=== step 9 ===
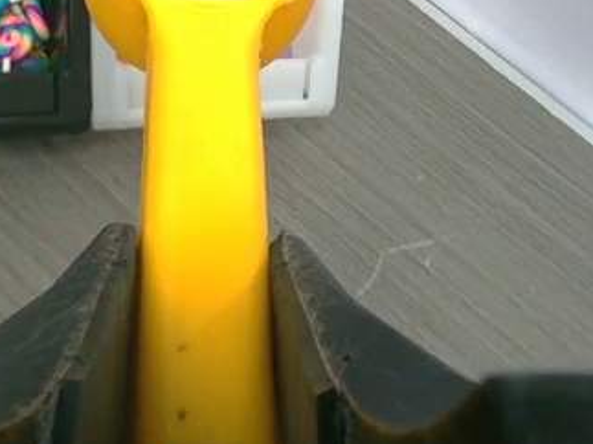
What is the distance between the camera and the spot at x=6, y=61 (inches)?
13.6

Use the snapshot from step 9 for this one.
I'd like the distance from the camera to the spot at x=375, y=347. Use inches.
3.6

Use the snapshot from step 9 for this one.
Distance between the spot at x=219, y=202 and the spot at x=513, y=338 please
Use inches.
11.7

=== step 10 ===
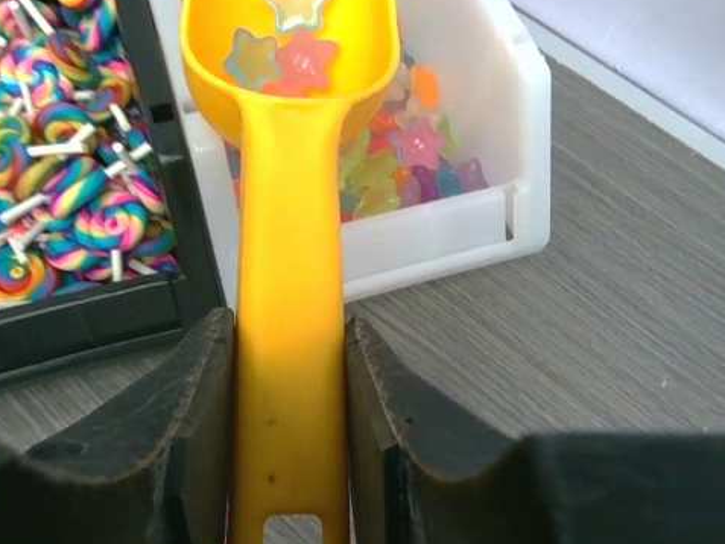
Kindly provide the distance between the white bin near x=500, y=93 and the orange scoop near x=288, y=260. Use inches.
4.8

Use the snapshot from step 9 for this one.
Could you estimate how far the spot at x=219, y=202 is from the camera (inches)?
5.2

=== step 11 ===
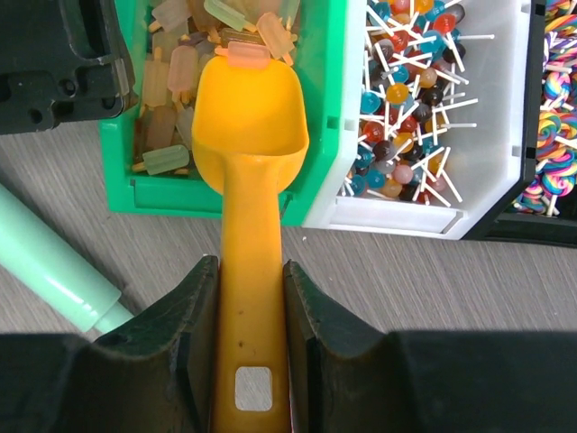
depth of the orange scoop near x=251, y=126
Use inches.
7.7

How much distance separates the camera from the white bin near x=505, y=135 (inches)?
9.9

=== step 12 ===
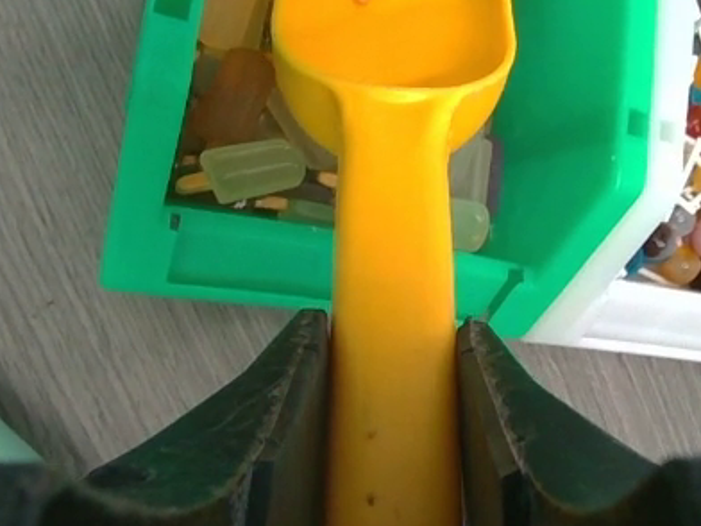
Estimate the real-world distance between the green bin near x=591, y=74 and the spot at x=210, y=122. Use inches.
3.9

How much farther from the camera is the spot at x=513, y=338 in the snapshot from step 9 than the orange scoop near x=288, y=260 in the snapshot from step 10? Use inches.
10.4

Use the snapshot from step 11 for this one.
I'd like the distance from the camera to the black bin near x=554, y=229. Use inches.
11.9

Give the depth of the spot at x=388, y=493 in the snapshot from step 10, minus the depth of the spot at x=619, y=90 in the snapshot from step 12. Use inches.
-4.6

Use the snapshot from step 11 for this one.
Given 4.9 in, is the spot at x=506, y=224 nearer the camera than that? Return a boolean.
false

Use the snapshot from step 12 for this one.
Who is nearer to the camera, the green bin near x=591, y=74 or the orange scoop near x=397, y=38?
orange scoop

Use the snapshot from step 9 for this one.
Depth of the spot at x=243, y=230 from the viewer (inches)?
5.2

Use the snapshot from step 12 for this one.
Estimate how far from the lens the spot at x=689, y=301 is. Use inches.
9.1

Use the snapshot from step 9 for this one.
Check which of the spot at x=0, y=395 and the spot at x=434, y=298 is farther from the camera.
spot at x=434, y=298

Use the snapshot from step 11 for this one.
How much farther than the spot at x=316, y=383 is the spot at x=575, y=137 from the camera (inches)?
10.1

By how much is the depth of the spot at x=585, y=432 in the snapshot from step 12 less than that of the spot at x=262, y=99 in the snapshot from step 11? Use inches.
4.6

